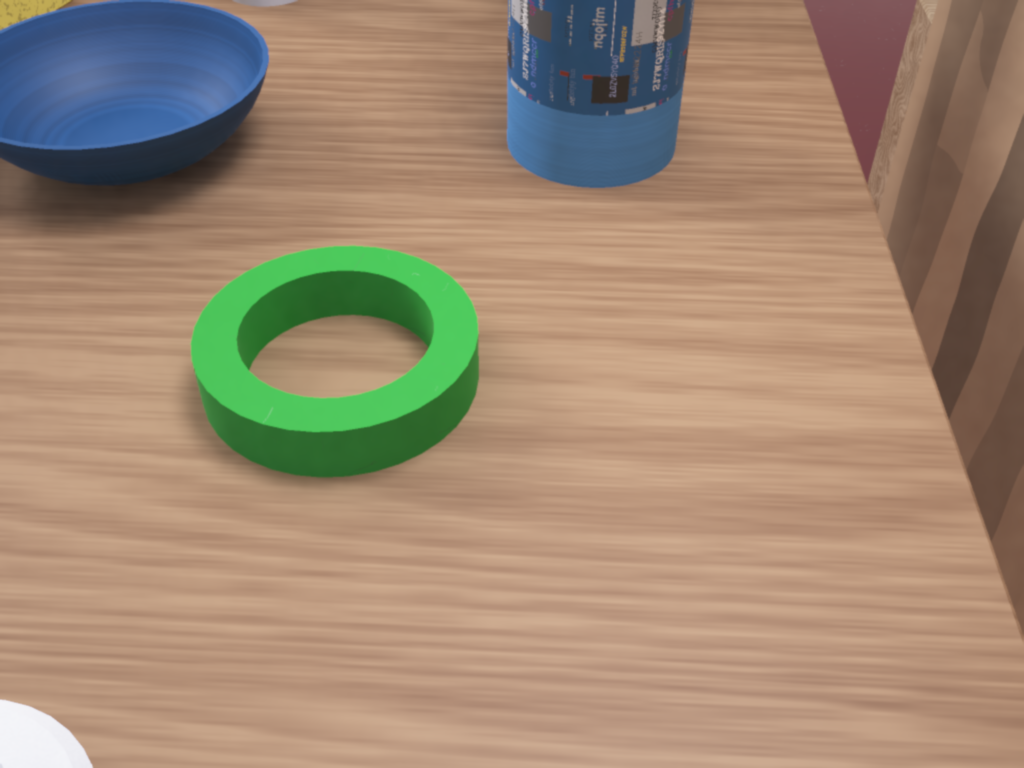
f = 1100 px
camera range to the bowl near (125, 88) - 596 millimeters.
camera range to the spot at (553, 32) - 496 millimeters.
the spot at (290, 329) camera distance - 464 millimeters.
camera range to the spot at (545, 106) - 523 millimeters.
farthest of the spot at (397, 655) and the spot at (241, 376) - The spot at (241, 376).
